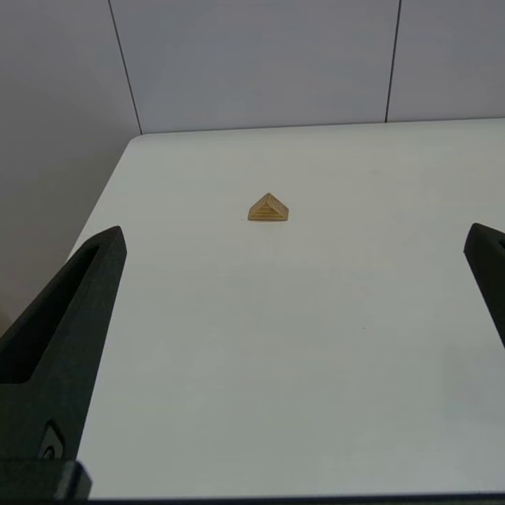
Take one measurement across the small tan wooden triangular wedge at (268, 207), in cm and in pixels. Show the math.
True size ≈ 4.2 cm
Opposite edges: (251, 207), (286, 207)
Size in pixels = 286 - 251 = 35 px
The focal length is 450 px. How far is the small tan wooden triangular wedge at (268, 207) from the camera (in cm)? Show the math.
Depth = focal length × true size / size in pixels = 450 × 4.2 / 35 = 54.0 cm
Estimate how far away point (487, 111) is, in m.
0.71
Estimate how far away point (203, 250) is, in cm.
50.2
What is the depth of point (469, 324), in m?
0.41
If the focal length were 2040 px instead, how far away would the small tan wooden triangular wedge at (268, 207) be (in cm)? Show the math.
Depth = focal length × true size / size in pixels = 2040 × 4.2 / 35 = 244.8 cm
